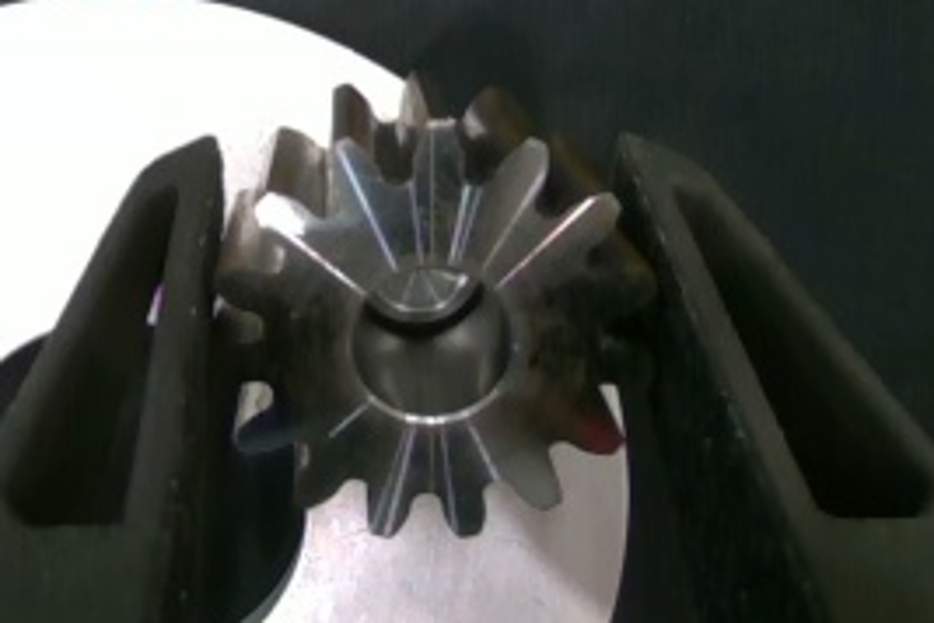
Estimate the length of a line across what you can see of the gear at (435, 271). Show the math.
True size ≈ 4.0 cm
Edges: (386, 532), (465, 116)
Size in pixels = √((465 − 386)² + (532 − 116)²) = 423 px
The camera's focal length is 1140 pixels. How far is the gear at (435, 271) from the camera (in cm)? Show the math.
Depth = focal length × true size ÷ size in pixels = 1140 × 4.0 ÷ 423 = 10.8 cm
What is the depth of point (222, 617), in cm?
15.8
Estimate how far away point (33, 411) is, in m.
0.084
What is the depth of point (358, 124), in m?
0.107
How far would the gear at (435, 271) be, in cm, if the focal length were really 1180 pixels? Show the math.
Depth = focal length × true size ÷ size in pixels = 1180 × 4.0 ÷ 423 = 11.2 cm
